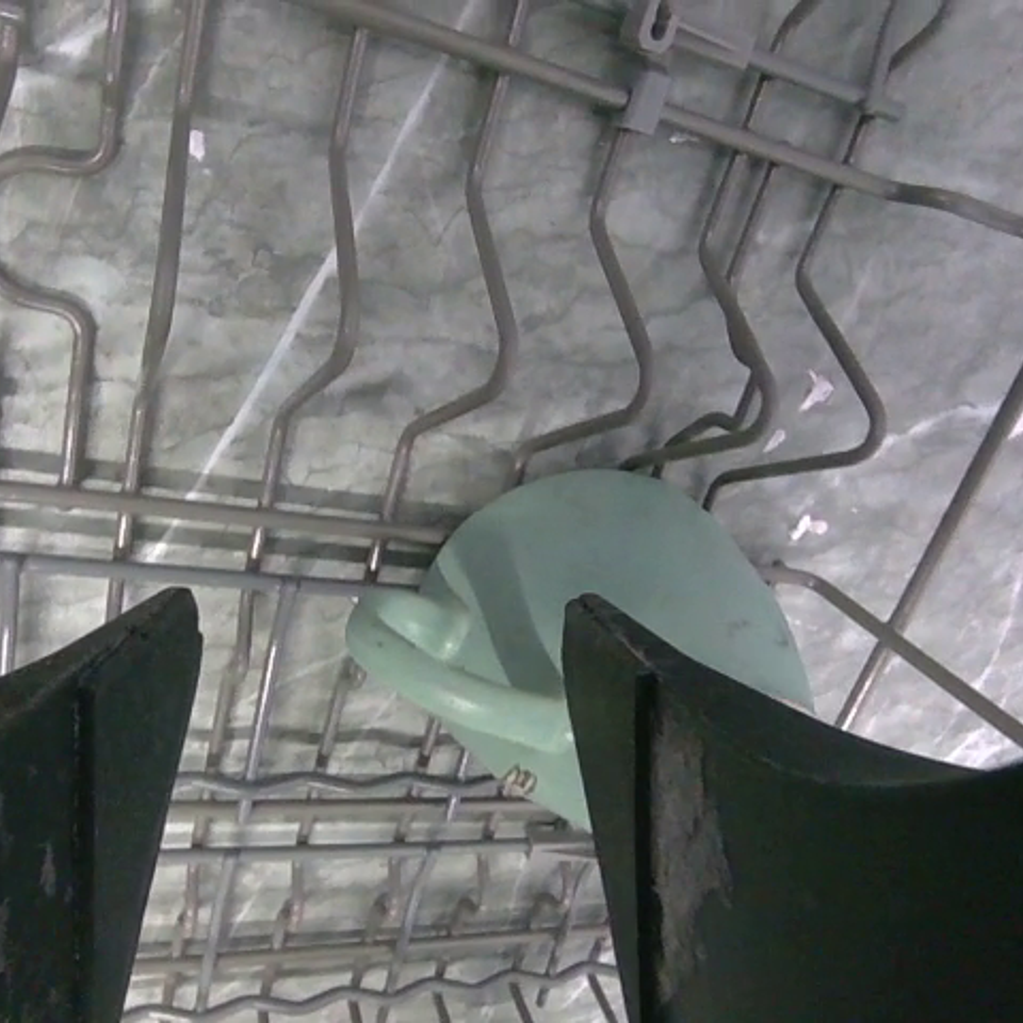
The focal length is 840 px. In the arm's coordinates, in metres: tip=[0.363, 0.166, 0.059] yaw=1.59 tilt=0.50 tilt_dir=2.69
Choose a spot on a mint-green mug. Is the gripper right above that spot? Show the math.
Mint-green mug: at (465, 644)
Spot straight below the gripper: (344, 484)
Error right in the image ≈ 0.020 m
Error up in the image ≈ -0.023 m
Image right, in the arm's axes = (cos(yaw), sin(yaw)) = (cos(1.59), sin(1.59)) = (-0.019, 1.000)
Image up, in the arm's axes = (-sin(yaw), cos(yaw)) = (-1.000, -0.019)
Move = error right * image right + error up * image up = 0.020 * (-0.019, 1.000) + (-0.023) * (-1.000, -0.019) = (0.023, 0.020) m
Goal = tip + move = (0.363, 0.166) + (0.023, 0.020) = (0.386, 0.186) m
Distance to move = sqrt(0.023^2 + 0.020^2) = 0.030 m
Lined up (within 0.02 m)? 0.030 >= 0.02, so no
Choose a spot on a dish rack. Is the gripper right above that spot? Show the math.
Dish rack: at (431, 943)
Spot straight below the gripper: (344, 484)
Error right in the image ≈ 0.024 m
Error up in the image ≈ -0.164 m
Image right, in the arm's axes = (cos(yaw), sin(yaw)) = (cos(1.59), sin(1.59)) = (-0.019, 1.000)
Image up, in the arm's axes = (-sin(yaw), cos(yaw)) = (-1.000, -0.019)
Move = error right * image right + error up * image up = 0.024 * (-0.019, 1.000) + (-0.164) * (-1.000, -0.019) = (0.164, 0.027) m
Goal = tip + move = (0.363, 0.166) + (0.164, 0.027) = (0.527, 0.193) m
Distance to move = sqrt(0.164^2 + 0.027^2) = 0.166 m
Lined up (within 0.02 m)? 0.166 >= 0.02, so no
